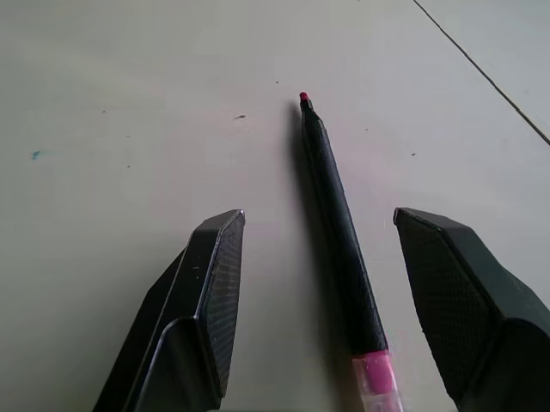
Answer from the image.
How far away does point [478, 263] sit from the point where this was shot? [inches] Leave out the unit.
2.6
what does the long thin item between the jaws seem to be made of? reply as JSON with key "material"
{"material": "plastic"}
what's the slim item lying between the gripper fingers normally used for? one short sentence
It's normally used for writing or drawing.
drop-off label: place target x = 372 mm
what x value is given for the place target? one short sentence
The place target x is 372 mm.
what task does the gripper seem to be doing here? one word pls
Grasping
